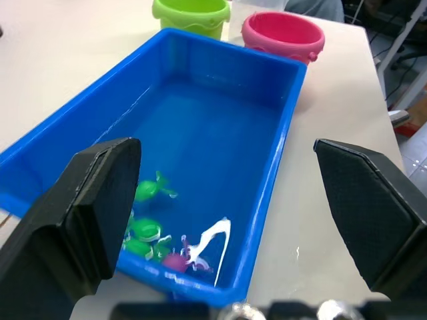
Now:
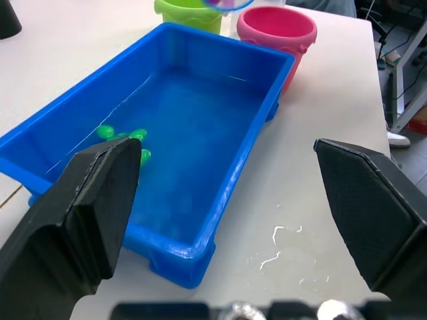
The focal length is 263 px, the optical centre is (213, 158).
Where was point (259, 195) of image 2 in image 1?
[280, 214]
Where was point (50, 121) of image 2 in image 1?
[48, 140]
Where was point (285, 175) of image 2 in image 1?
[305, 191]
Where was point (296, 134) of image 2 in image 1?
[310, 146]
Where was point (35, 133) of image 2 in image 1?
[32, 156]
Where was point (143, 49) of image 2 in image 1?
[146, 57]
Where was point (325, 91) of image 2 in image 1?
[332, 99]
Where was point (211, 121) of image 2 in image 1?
[221, 133]
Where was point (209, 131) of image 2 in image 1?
[220, 144]
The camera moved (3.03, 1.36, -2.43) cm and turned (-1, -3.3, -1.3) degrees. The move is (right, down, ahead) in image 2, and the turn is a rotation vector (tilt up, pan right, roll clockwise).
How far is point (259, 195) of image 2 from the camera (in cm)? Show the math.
Match in image 1: (280, 214)
Lens distortion: small
Without the rotation = (280, 214) rotated by (1, 3.3, 1.3) degrees = (295, 212)
Disparity in x = 295 - 259 = 36 px
Pixels from centre = 295 - 213 = 82 px
Depth = (focal length * move right - pixels from centre * move ahead) / disparity = (263 * 3.03 - 82 * (-2.43)) / 36 = (796.89 - (-199.26)) / 36 = 996.15 / 36 = 27.7 cm
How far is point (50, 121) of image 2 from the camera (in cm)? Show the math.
Match in image 1: (48, 140)
Lens distortion: small
Without the rotation = (48, 140) rotated by (1, 3.3, 1.3) degrees = (69, 133)
Disparity in x = 69 - 50 = 19 px
Pixels from centre = 69 - 213 = -144 px
Depth = (focal length * move right - pixels from centre * move ahead) / disparity = (263 * 3.03 - (-144) * (-2.43)) / 19 = (796.89 - 349.92) / 19 = 446.97 / 19 = 23.5 cm
